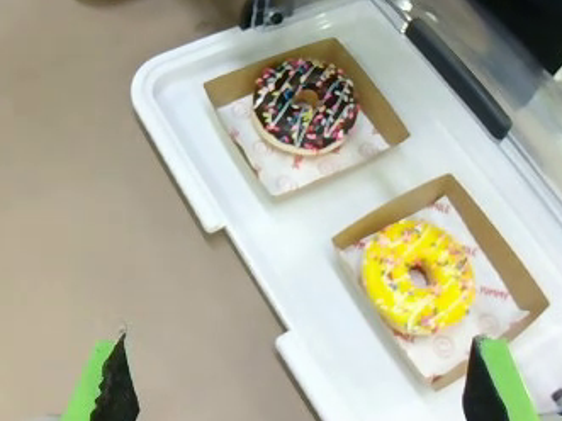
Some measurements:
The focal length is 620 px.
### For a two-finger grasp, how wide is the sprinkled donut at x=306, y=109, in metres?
0.091m

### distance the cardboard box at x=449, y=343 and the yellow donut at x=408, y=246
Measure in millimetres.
83mm

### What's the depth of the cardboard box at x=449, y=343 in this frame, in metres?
0.455m

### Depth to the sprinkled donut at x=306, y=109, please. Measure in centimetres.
52.6cm

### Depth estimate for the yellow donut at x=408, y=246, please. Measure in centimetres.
46.7cm

